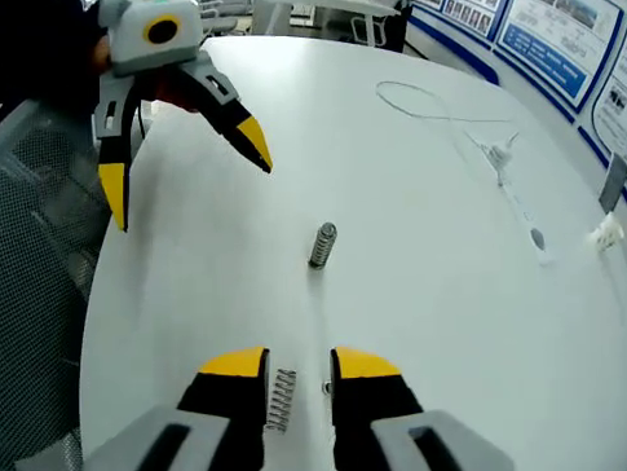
The distance between the lens and pixel [224, 1] is 194 centimetres.
Measured from the camera, pixel [123, 324] is 19 centimetres away.
Pixel [224, 1] and pixel [319, 206] sit about 304 centimetres from each other.
Along the camera's viewing axis, pixel [109, 225] is 24 centimetres out.
The distance from pixel [288, 137] to pixel [447, 14] is 350 centimetres.
Comparing pixel [447, 14] and pixel [247, 69], the more distant object is pixel [447, 14].
Measured from the camera, pixel [319, 206] is 30 centimetres away.
